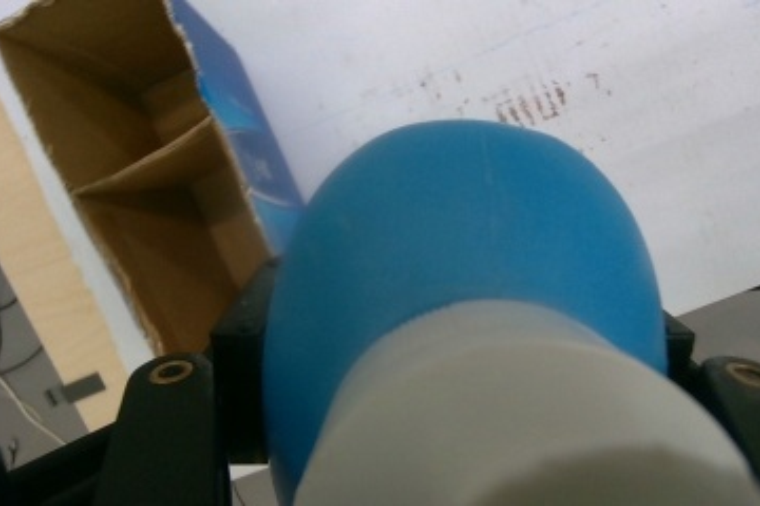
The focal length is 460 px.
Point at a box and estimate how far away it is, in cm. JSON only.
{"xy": [96, 60], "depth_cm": 33.2}
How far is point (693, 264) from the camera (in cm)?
42.6
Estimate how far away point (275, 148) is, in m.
0.406
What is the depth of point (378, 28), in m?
0.412
